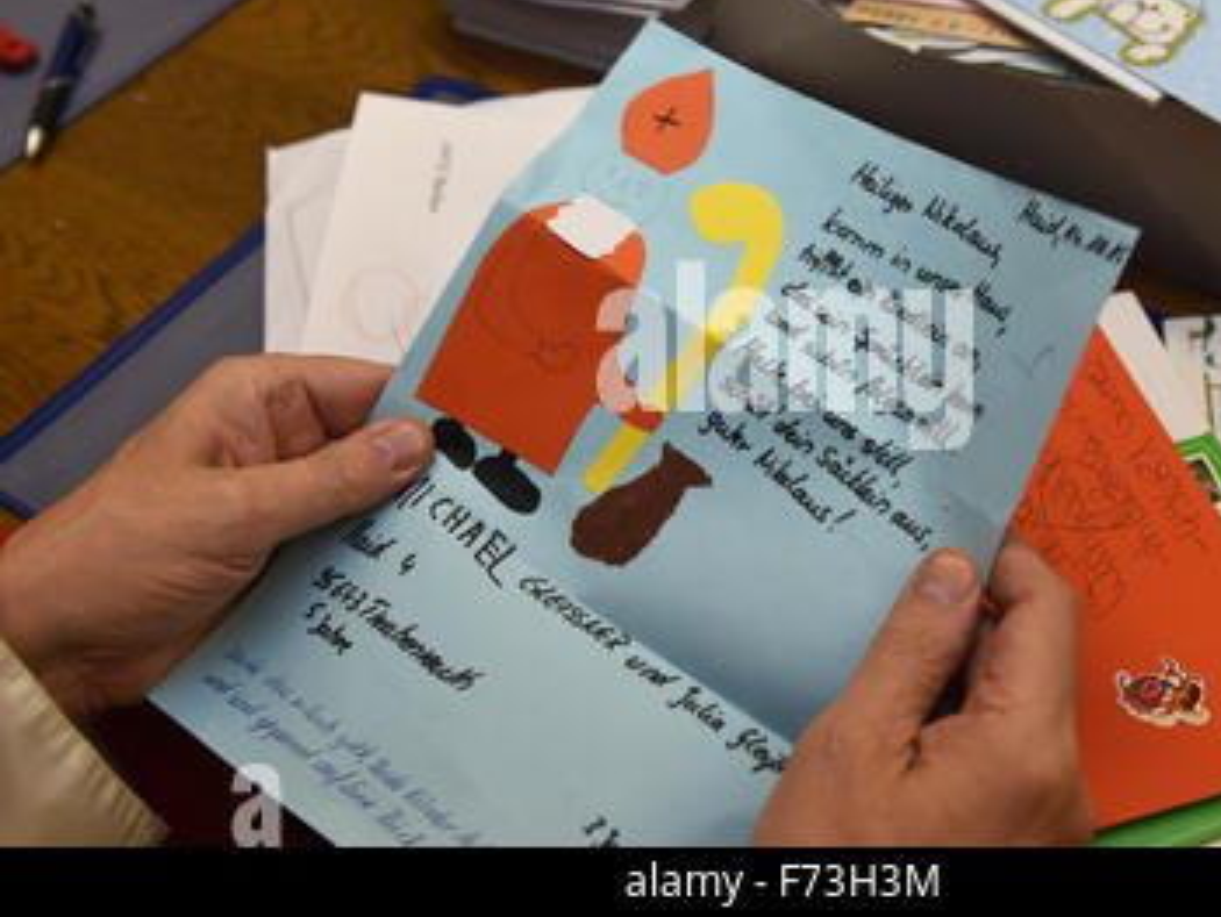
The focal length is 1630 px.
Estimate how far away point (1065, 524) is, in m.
0.536
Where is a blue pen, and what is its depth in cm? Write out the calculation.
Location: (61, 78)
Edge pixels: (29, 158), (88, 5)
Span in the image = √((88 - 29)² + (158 - 5)²) = 164 px
True span ≈ 7.3 cm
Distance = focal length · true span / span in the image = 1630 · 7.3 / 164 = 72.6 cm
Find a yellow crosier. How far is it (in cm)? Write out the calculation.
Location: (730, 312)
Edge pixels: (598, 493), (765, 193)
Span in the image = √((765 - 598)² + (493 - 193)²) = 343 px
True span ≈ 10.8 cm
Distance = focal length · true span / span in the image = 1630 · 10.8 / 343 = 51.3 cm
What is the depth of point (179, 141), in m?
0.707
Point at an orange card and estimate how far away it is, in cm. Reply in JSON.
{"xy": [1166, 615], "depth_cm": 52.0}
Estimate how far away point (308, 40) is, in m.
0.745
